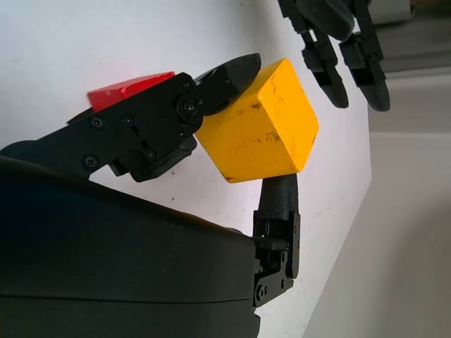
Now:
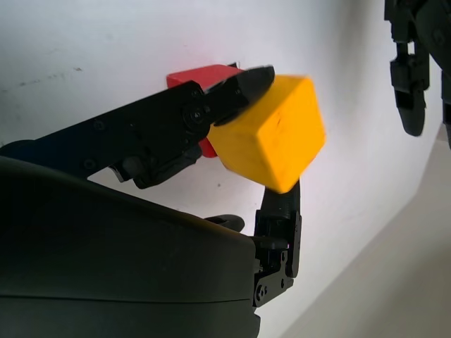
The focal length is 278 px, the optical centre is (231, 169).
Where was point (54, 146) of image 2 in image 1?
on the gripper
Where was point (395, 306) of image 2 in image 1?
[391, 293]
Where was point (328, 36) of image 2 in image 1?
[241, 42]
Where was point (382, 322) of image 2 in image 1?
[385, 313]
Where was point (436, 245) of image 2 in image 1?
[406, 223]
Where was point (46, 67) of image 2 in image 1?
out of view
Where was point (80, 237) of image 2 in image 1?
on the gripper
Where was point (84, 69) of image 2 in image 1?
out of view
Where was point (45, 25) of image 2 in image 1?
out of view
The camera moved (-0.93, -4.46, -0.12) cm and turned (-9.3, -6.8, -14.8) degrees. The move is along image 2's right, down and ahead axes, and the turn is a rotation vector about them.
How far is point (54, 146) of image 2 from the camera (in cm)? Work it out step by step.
Same point in image 1: it moves with the camera, so can't triangulate
Estimated depth ≈ 6.7 cm
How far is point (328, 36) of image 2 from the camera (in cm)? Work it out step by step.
Same point in image 1: (241, 42)
Lens distortion: small
With the camera's turn undone = (241, 42) rotated by (9.3, 6.8, 14.8) degrees = (319, -8)
Shift in y = -8 - 36 = -44 px
Pixels from centre = -8 - 169 = -177 px
Depth = (focal length · move down - pixels from centre · move ahead) / shift = (278 · (-4.46) - (-177) · (-0.12)) / (-44) = (-1239.88 - 21.24) / (-44) = -1261.12 / (-44) = 28.7 cm
